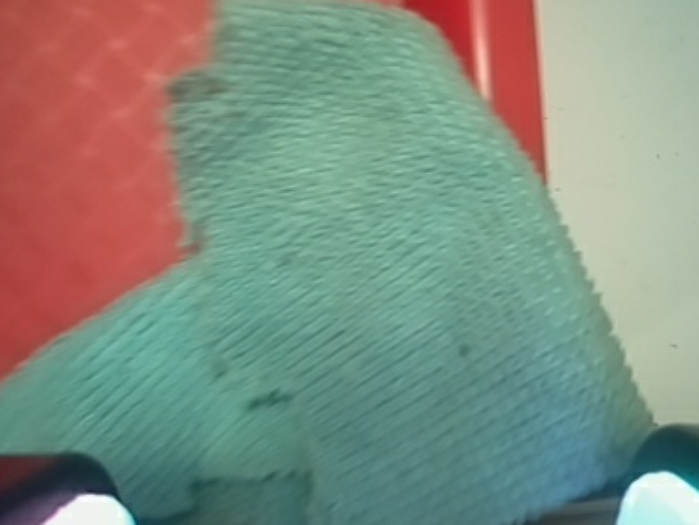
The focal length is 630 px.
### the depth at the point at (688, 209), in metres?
0.117 meters.

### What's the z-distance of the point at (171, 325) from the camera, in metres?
0.093 meters.

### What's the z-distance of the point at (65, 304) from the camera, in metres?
0.104 meters.

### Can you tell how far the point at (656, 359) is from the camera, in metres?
0.118 meters.

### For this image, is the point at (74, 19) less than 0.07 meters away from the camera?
No.

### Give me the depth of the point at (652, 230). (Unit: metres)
0.117 meters.

